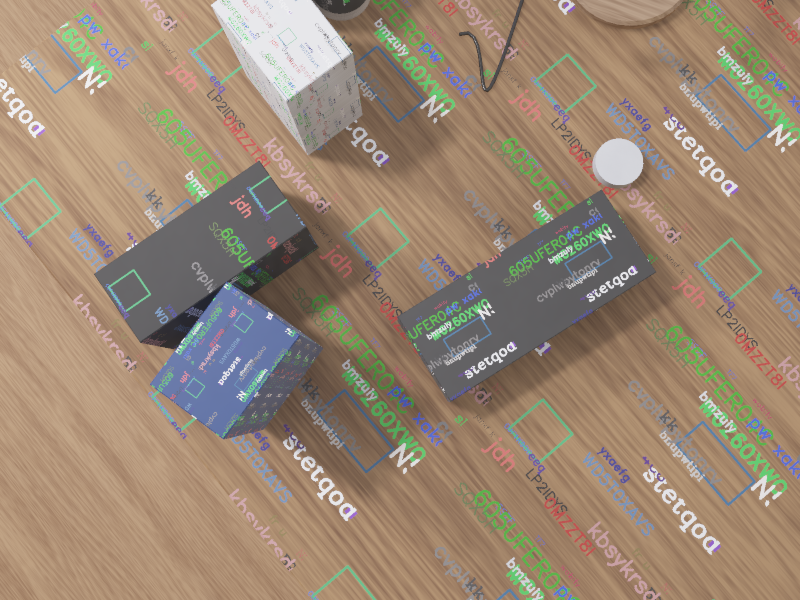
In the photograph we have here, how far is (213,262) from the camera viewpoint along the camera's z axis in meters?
0.70

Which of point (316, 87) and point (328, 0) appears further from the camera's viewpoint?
point (328, 0)

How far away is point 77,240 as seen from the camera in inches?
31.49

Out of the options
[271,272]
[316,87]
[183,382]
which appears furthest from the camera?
[271,272]

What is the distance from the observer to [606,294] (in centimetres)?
73.8

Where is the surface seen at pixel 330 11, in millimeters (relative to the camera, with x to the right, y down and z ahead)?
(-63, -260, 803)

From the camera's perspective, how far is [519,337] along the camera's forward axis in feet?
2.41

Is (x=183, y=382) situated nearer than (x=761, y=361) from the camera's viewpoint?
Yes

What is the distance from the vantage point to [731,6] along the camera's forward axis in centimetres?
81.9

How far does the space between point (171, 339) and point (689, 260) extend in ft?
1.50

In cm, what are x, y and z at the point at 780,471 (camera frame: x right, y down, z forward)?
(33.1, 14.9, 77.4)

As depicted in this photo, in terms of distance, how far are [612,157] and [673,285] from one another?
126mm

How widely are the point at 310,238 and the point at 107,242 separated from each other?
0.645 feet

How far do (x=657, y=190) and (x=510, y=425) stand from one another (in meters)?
0.25

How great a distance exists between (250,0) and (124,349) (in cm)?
32.3

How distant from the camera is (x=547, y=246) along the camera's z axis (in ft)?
2.44

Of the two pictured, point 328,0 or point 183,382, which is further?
point 328,0

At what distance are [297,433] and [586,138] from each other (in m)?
0.37

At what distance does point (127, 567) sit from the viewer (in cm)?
138.4

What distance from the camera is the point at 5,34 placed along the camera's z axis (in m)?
1.48

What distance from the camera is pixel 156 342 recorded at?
723 mm

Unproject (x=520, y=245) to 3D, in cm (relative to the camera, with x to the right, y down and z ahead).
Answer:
(10.1, -4.5, 74.3)

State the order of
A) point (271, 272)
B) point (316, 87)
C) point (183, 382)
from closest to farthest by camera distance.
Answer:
point (183, 382) < point (316, 87) < point (271, 272)
